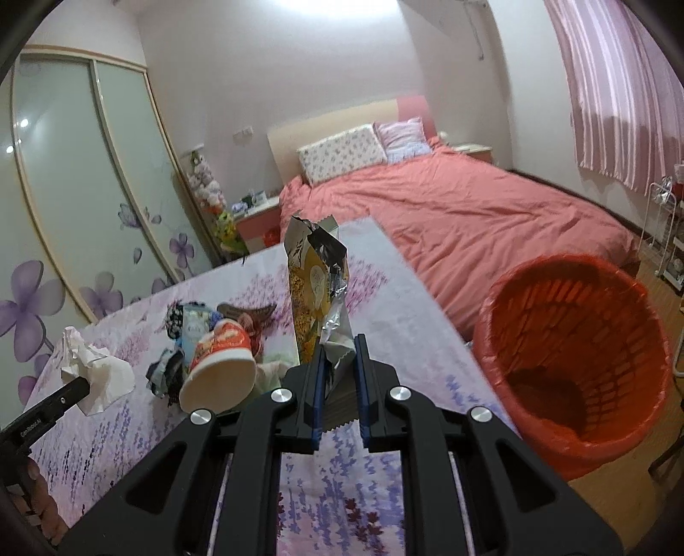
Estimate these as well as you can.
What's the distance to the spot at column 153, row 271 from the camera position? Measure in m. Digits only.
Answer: 1.37
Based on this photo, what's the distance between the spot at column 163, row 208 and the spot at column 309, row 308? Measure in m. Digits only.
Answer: 2.02
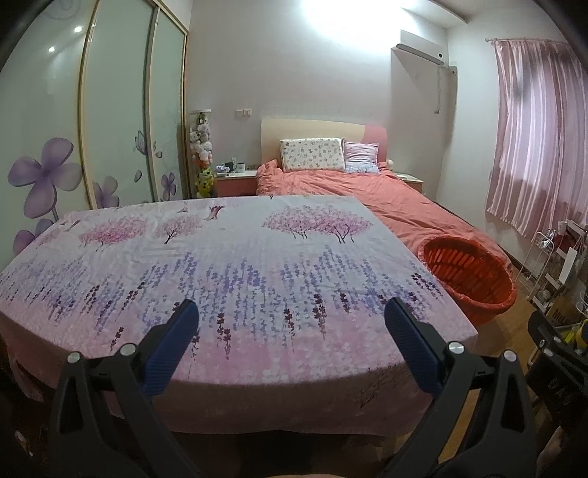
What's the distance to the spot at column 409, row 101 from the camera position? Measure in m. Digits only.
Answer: 2.22
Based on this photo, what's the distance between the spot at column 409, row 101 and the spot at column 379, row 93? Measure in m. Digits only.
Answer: 0.46
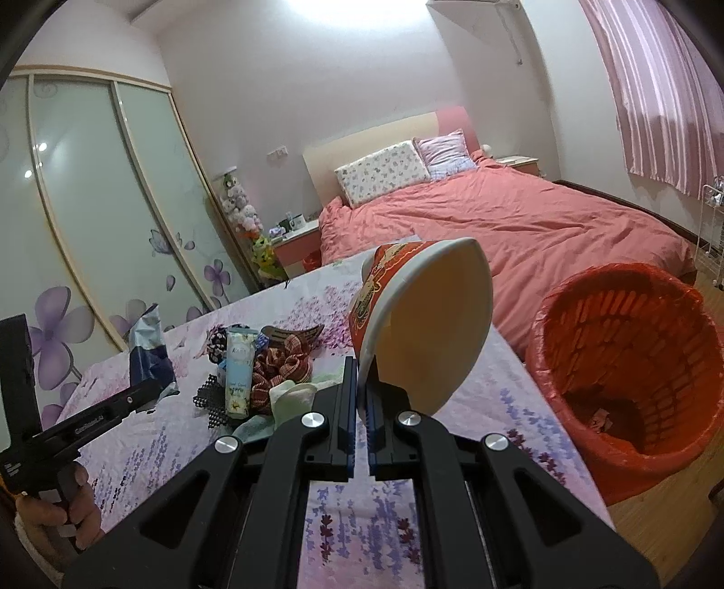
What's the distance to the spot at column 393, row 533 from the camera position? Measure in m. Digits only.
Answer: 0.14
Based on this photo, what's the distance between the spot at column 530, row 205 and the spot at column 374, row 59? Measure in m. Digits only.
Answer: 1.79
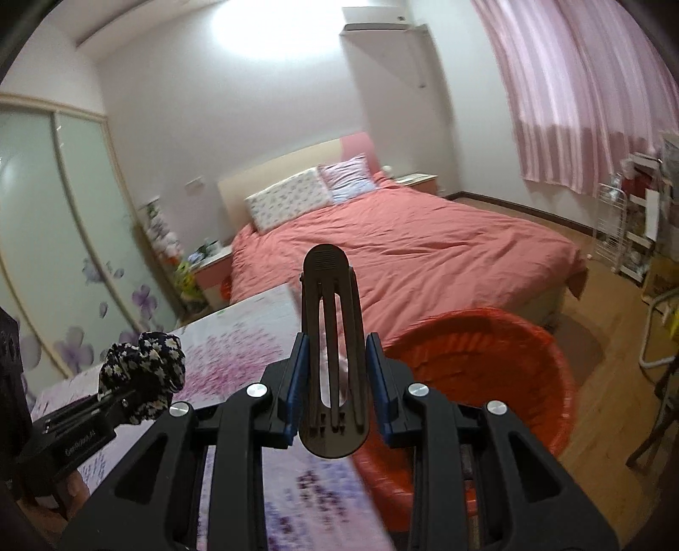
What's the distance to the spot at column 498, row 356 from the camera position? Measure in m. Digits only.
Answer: 0.33
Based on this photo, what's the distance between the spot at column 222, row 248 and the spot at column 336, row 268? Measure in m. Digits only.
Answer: 2.30
